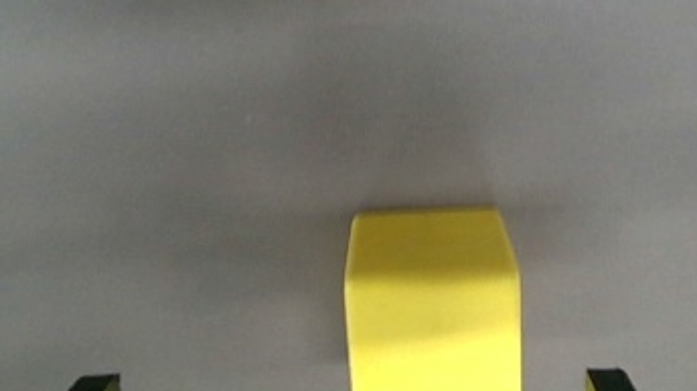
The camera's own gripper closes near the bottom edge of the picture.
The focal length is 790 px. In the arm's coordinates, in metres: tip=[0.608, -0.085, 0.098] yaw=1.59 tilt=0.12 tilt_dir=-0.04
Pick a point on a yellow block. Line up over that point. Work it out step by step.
Yellow block: at (430, 290)
Where the gripper would land: (368, 246)
Error right in the picture ~ 0.018 m
Error up in the picture ~ -0.006 m
Picture right, in the arm's axes = (cos(yaw), sin(yaw)) = (cos(1.59), sin(1.59)) = (-0.019, 1.000)
Picture up, in the arm's axes = (-sin(yaw), cos(yaw)) = (-1.000, -0.019)
Move = error right * picture right + error up * picture up = 0.018 * (-0.019, 1.000) + (-0.006) * (-1.000, -0.019) = (0.006, 0.018) m
Goal = tip + move = (0.608, -0.085) + (0.006, 0.018) = (0.614, -0.067) m
Distance to move = sqrt(0.006**2 + 0.018**2) = 0.019 m
Lined up before moving (within 0.02 m)? 0.019 < 0.02, so yes
